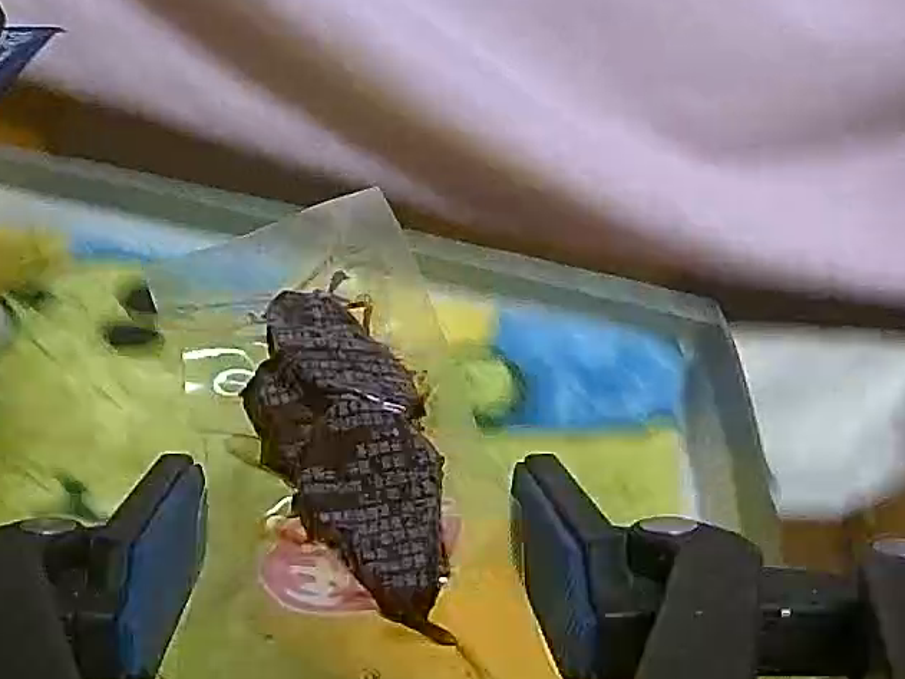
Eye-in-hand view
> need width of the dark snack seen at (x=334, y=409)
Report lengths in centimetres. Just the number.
2.0
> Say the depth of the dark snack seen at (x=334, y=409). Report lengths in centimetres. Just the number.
15.1
